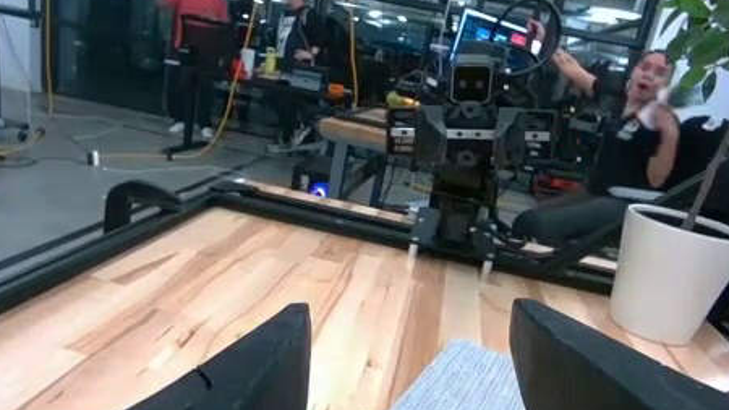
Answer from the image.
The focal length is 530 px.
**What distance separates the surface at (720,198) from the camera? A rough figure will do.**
about 0.7 m

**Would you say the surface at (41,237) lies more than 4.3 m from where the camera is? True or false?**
false

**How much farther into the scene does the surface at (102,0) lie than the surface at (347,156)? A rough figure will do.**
about 2.4 m

